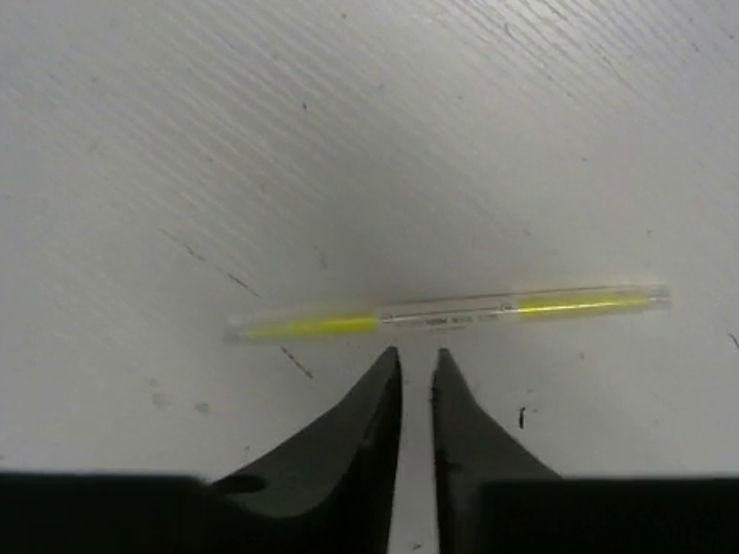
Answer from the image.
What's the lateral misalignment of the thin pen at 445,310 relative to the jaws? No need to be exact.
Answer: I'd say 6 mm to the right.
